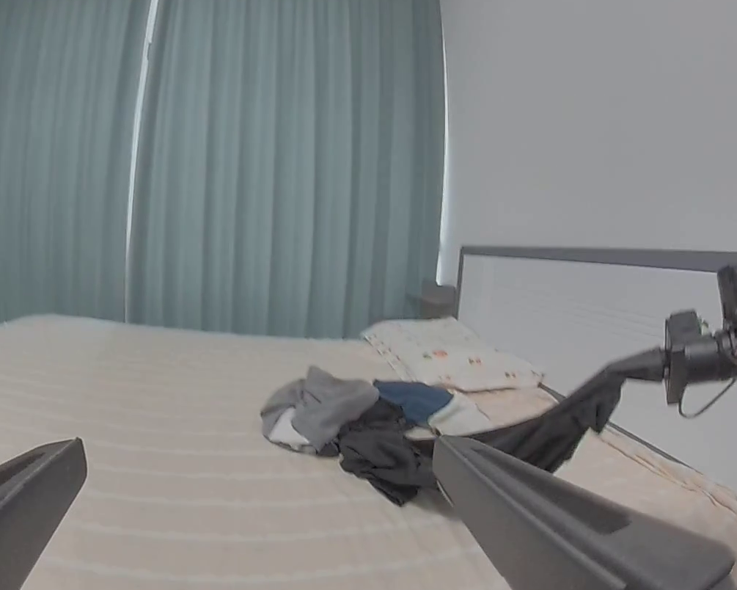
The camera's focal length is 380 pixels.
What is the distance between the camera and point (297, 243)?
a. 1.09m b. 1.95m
b.
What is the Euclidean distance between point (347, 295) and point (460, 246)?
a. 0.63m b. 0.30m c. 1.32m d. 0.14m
a.
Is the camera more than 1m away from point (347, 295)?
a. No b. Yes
b.
